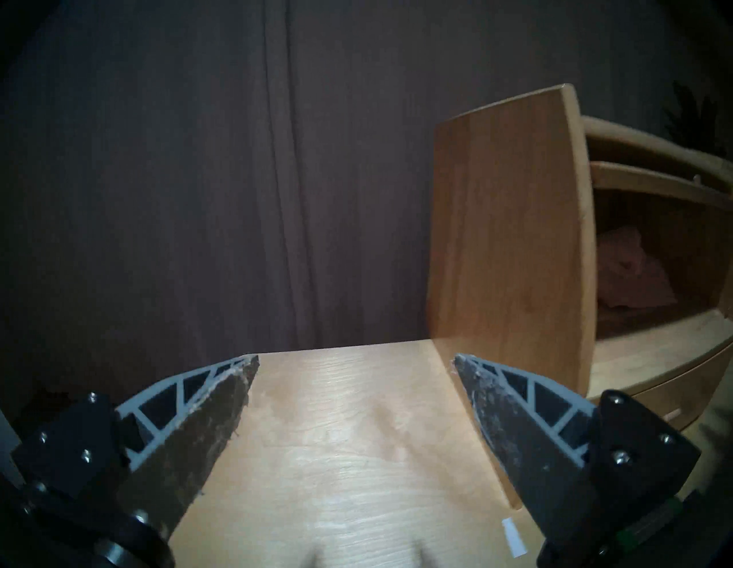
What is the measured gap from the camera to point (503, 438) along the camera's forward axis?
0.077 metres

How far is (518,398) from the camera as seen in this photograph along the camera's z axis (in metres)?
0.073

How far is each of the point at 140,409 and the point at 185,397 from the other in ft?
0.043

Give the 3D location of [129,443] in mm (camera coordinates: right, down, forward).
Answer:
(-58, 39, 56)

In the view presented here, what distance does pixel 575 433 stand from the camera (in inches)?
2.47

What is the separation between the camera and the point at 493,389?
0.083m

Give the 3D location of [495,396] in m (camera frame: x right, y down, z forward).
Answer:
(0.040, 0.034, 0.082)

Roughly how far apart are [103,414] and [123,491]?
0.018 meters

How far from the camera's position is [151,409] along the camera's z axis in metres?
0.066

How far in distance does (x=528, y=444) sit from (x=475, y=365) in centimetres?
3.3

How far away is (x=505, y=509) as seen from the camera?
10.86 inches

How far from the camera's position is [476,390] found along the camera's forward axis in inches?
3.67

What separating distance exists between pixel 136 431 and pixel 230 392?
29 mm

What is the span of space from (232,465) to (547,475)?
0.412 m

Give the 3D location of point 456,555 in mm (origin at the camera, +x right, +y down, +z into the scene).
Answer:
(95, 283, 238)

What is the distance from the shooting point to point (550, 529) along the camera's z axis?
2.10 inches

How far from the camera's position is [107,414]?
4.9cm
